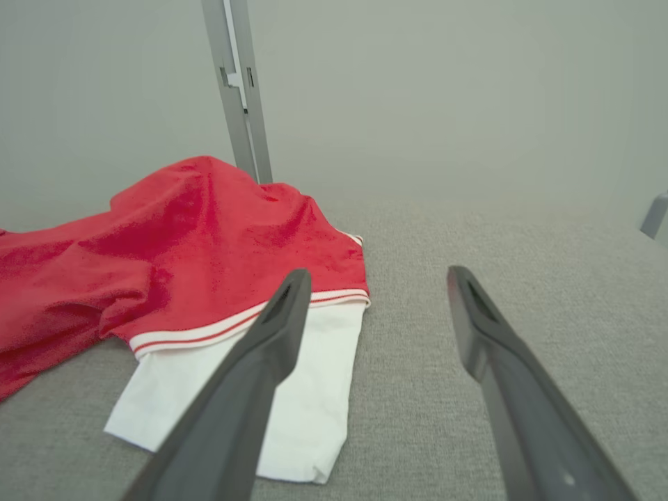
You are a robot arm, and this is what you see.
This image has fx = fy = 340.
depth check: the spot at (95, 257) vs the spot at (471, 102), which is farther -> the spot at (471, 102)
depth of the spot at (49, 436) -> 7.9 in
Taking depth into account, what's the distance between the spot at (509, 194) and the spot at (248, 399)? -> 34.0 in
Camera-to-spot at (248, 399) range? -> 2.7 in
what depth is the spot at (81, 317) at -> 9.3 in
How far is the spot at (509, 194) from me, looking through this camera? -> 31.2 in
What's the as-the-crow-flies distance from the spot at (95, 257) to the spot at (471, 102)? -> 27.7 in
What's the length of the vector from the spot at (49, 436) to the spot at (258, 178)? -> 26.3 in
